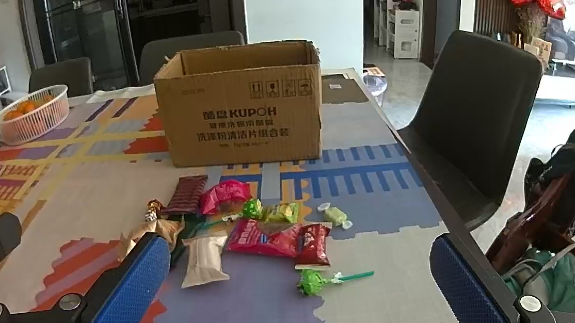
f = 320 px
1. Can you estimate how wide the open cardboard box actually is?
232 mm.
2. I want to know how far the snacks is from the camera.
324 mm.
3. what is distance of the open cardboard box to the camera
439 mm.
